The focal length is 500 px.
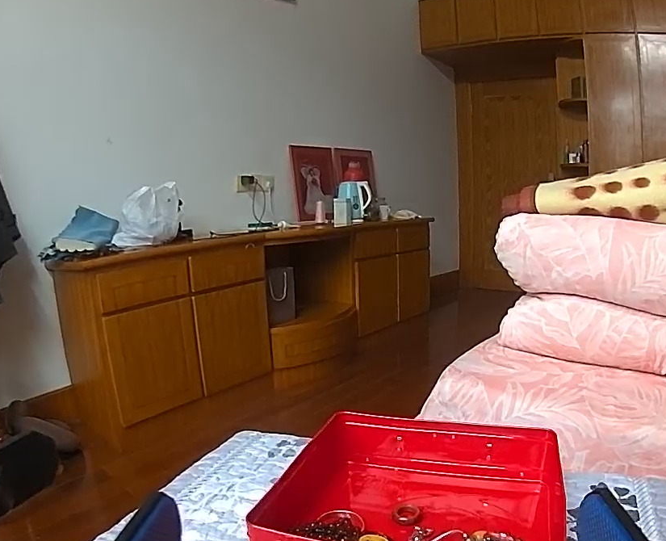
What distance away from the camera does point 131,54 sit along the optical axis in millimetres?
2040

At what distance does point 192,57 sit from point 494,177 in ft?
9.18

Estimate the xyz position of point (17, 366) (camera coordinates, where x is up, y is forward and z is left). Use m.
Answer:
(-0.328, 1.701, 1.294)

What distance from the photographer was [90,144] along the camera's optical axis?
193.7cm

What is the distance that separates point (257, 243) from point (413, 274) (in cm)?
126.7

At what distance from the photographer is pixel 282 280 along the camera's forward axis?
226.1 cm

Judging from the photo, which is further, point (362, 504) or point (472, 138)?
point (472, 138)

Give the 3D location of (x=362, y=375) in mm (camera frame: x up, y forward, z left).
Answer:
(-469, 2199, -133)

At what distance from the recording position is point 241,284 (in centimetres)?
203.3

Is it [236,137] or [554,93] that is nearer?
[236,137]

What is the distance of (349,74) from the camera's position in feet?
10.56

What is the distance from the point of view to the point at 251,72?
259.6 cm

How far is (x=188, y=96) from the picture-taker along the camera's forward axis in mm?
2304

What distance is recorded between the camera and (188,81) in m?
2.30

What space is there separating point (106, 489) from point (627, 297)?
61.06 inches

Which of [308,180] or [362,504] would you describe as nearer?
[362,504]

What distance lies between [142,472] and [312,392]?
792mm
